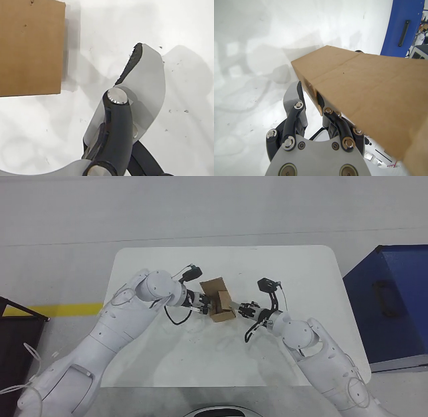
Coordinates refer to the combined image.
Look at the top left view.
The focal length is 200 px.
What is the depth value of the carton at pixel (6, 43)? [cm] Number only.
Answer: 11.8
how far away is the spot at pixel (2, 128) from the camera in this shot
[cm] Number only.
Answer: 24.1
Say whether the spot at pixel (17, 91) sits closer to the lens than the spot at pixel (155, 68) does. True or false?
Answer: false
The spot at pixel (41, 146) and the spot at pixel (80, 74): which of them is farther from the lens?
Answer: spot at pixel (41, 146)
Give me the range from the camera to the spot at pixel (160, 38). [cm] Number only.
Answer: 14.9
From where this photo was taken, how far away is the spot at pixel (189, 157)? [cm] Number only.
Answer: 15.3
